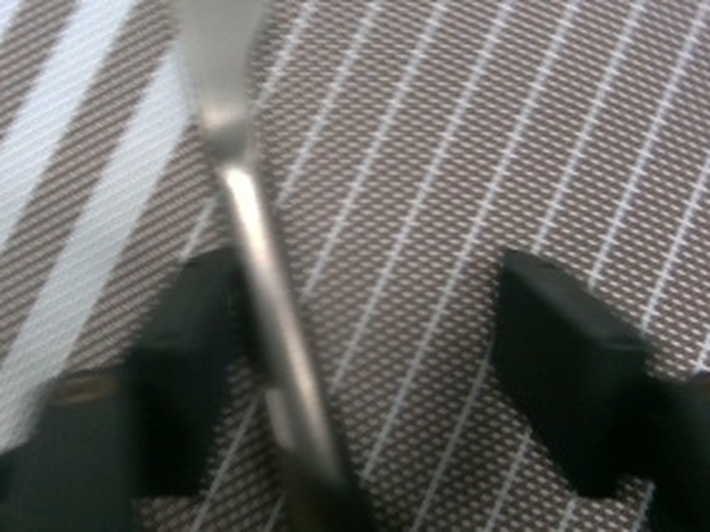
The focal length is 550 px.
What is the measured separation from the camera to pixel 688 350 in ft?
0.375

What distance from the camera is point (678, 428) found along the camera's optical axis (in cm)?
6.3

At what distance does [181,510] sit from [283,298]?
0.048 meters

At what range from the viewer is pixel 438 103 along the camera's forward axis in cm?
11.5

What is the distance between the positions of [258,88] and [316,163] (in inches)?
0.80

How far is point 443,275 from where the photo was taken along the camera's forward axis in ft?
0.367

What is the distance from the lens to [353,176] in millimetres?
112

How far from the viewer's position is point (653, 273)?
4.54 inches

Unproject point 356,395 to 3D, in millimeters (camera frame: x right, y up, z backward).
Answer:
(0, -26, -108)

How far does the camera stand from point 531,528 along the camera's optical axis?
0.355 ft

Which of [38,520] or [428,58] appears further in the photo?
[428,58]

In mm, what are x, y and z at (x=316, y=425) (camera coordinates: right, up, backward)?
(-6, -26, -88)

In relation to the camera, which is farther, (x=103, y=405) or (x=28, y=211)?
(x=28, y=211)

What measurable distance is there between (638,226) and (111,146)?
11.0 centimetres

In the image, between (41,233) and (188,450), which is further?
(41,233)

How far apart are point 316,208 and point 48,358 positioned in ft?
0.202

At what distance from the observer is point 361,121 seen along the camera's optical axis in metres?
0.114

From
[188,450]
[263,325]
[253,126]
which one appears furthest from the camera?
[253,126]

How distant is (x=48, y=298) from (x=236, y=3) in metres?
0.073

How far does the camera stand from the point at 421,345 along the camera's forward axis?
11.0 cm

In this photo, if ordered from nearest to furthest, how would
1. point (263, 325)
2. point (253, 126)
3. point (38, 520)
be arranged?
point (38, 520) → point (263, 325) → point (253, 126)

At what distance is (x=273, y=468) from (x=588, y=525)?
0.062 meters

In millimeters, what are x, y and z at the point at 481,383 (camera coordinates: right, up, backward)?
(25, -23, -110)
